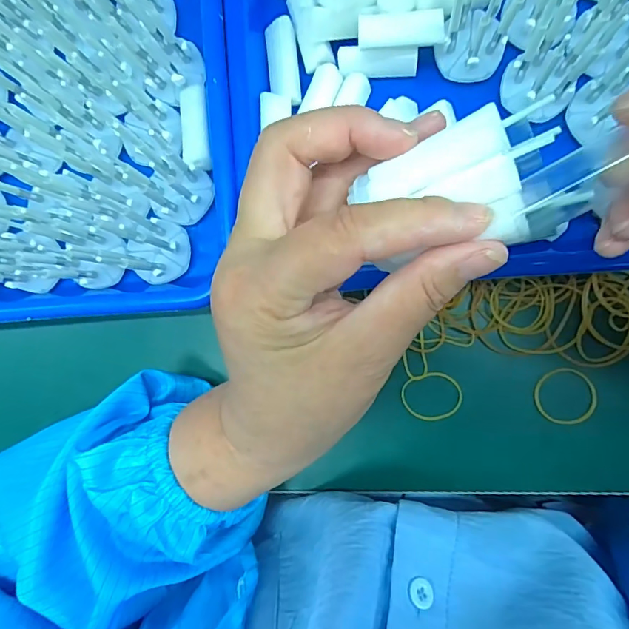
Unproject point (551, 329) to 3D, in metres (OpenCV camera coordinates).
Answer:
(0.137, 0.009, 0.256)

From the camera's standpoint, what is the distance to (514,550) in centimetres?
22.5

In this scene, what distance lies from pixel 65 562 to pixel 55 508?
0.96 inches

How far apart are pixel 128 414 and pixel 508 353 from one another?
216 millimetres

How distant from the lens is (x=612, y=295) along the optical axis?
250mm

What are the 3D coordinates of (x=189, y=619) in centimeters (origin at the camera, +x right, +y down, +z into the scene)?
(-5.6, 13.7, 20.3)

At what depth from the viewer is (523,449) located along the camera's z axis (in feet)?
0.850

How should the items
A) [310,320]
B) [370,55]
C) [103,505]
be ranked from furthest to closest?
[370,55]
[103,505]
[310,320]

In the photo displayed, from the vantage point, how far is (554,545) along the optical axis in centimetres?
23.0

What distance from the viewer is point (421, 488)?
27.3 centimetres

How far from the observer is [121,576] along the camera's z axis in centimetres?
20.2

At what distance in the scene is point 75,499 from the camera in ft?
0.675

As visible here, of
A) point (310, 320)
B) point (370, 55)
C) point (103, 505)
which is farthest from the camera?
point (370, 55)

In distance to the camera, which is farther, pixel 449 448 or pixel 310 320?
pixel 449 448

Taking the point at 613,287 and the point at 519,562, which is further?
the point at 613,287

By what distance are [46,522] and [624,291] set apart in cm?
31.7

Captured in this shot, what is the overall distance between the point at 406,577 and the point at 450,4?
0.949 feet

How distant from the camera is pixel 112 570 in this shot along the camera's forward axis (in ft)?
0.660

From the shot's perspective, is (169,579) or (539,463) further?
(539,463)

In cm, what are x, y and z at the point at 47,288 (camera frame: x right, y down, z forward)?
(-17.0, -1.6, 29.3)

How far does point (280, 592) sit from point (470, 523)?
0.100 meters

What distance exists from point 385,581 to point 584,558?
0.359 feet

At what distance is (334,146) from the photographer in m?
0.150
